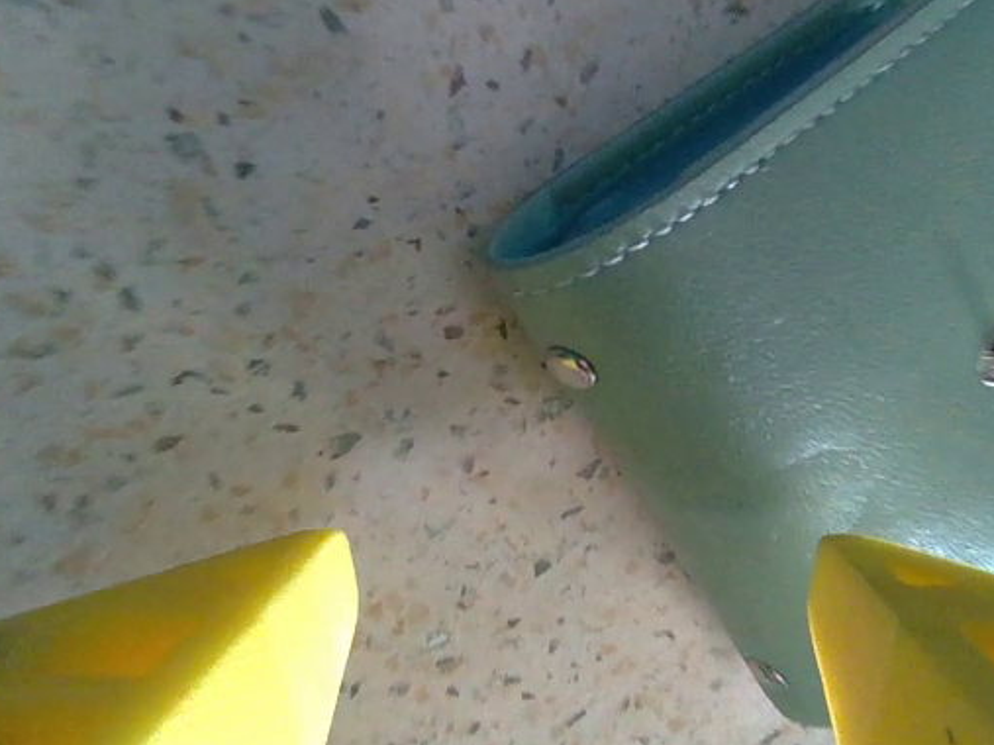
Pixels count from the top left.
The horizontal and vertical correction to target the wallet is 3.1 centimeters to the right and 2.1 centimeters up.
